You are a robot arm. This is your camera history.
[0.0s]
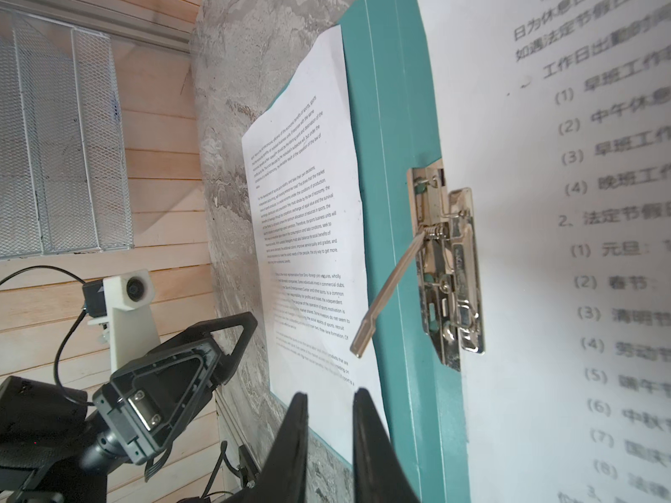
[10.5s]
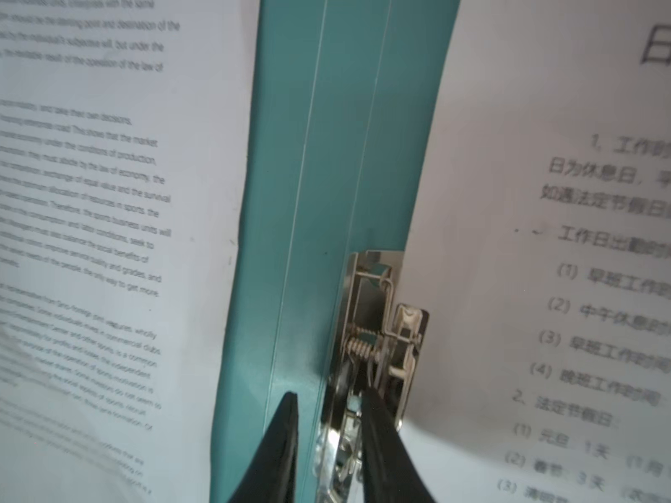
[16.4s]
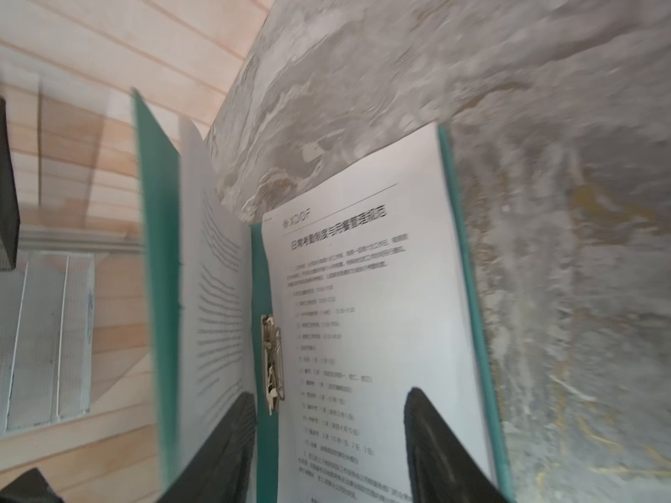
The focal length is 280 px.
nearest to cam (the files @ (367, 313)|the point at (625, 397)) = The point at (625, 397).
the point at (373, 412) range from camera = 21.3 cm.
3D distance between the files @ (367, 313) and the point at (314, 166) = 14.3 cm.
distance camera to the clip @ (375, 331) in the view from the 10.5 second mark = 9.6 cm.
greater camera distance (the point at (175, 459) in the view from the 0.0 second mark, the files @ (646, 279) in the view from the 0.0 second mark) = The point at (175, 459) in the view from the 0.0 second mark.
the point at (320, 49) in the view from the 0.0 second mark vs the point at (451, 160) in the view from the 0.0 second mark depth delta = 7.0 cm.
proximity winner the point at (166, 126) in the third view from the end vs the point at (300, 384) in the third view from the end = The point at (300, 384) in the third view from the end.
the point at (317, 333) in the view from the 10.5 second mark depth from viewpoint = 10.3 cm.
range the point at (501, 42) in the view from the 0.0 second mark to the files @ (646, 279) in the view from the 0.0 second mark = 9.1 cm.
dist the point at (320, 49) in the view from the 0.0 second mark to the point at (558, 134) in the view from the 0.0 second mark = 16.8 cm.
